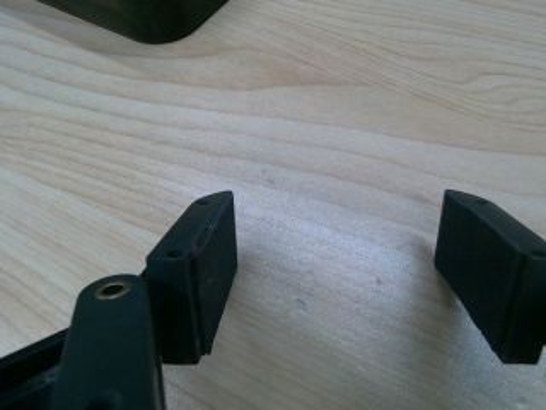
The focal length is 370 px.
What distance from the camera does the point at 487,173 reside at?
11.5 cm

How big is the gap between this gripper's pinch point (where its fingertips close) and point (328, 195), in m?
0.011

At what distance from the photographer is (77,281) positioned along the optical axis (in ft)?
0.362

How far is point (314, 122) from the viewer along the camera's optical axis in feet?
0.430

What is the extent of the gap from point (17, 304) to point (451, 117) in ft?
0.483

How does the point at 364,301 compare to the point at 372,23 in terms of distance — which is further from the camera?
the point at 372,23

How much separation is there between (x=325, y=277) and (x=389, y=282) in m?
0.018

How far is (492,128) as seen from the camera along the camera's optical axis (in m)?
0.123

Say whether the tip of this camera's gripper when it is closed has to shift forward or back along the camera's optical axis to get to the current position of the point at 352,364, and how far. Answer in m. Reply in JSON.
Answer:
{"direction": "back", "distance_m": 0.019}

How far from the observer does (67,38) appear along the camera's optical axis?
0.540 feet

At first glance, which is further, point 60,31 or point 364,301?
point 60,31

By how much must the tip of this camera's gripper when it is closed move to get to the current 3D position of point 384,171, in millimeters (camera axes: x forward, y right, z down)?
(7, 17, -17)

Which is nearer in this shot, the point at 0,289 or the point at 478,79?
the point at 0,289

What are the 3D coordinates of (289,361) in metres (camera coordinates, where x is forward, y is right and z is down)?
(0.094, 0.004, 0.040)

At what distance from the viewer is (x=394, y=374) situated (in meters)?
0.090

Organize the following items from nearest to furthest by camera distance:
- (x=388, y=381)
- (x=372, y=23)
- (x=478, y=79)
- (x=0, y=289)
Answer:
(x=388, y=381) → (x=0, y=289) → (x=478, y=79) → (x=372, y=23)

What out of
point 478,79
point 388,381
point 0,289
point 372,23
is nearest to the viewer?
point 388,381

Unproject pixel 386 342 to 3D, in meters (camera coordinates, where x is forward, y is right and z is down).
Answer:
(0.094, 0.029, 0.036)

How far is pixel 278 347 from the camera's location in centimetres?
9.6

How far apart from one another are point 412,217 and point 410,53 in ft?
0.243

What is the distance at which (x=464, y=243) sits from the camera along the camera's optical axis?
0.254 feet

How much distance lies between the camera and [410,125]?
126 millimetres

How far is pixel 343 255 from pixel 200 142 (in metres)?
0.063

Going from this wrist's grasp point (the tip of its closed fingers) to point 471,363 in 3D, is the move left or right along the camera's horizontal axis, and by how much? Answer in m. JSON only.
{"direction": "right", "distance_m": 0.031}

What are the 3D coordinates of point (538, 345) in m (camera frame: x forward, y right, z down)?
(0.063, 0.048, 0.026)

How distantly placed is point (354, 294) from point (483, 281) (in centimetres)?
3.7

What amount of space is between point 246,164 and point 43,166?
0.226ft
